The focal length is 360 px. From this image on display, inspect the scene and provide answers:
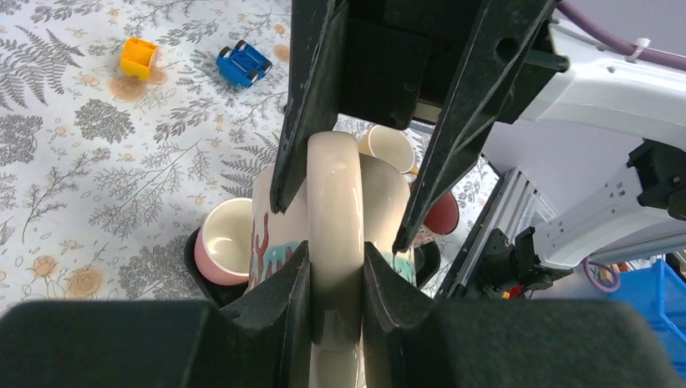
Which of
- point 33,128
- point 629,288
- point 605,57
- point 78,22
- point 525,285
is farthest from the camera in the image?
point 629,288

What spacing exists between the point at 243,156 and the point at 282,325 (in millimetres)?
466

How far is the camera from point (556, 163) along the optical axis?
2.642 ft

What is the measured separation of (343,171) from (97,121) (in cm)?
43.9

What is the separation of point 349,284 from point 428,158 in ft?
0.171

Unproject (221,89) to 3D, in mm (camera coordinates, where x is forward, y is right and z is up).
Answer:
(537, -180, 156)

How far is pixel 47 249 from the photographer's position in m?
0.361

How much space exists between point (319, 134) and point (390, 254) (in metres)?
0.063

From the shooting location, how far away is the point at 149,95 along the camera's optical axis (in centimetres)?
47.8

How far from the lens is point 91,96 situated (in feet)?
1.449

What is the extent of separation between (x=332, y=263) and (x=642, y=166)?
415 mm

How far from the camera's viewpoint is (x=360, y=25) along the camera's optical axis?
0.527ft

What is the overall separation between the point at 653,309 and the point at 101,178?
3.210ft

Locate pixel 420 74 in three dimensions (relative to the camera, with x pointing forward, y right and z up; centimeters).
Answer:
(16.7, 3.6, 5.6)

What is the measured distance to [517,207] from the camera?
79.2cm

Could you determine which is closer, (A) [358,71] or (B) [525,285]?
(A) [358,71]

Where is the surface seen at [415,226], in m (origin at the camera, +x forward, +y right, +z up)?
(0.129, 0.026, -0.012)

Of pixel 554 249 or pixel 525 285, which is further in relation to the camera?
pixel 525 285

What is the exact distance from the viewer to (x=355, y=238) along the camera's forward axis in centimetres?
11.6

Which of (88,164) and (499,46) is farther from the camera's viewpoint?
(88,164)

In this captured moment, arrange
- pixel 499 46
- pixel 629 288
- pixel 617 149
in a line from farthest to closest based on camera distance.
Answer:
pixel 629 288 → pixel 617 149 → pixel 499 46

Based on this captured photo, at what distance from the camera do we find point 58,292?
1.156 feet

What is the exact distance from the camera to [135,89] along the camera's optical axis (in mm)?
473
